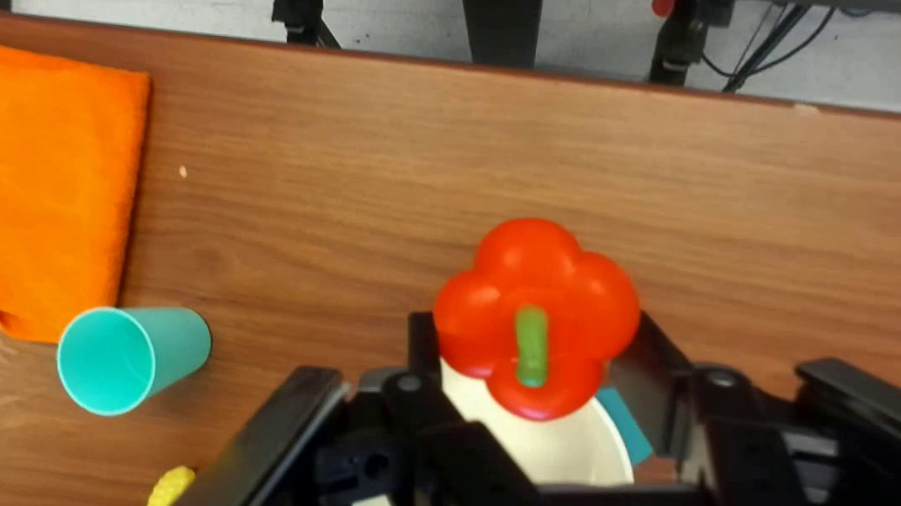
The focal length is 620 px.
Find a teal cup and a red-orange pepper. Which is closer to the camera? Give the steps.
Teal cup: pixel (135, 361), depth: about 33.7 cm
Red-orange pepper: pixel (537, 292), depth: about 15.0 cm
Depths: 15.0 < 33.7
Closer: red-orange pepper
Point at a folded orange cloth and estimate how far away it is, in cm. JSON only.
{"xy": [28, 192], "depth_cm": 35.1}
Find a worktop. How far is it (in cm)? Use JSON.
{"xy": [304, 150], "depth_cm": 34.4}
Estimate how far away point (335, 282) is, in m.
0.348
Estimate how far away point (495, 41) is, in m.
0.667
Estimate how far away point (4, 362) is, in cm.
38.1
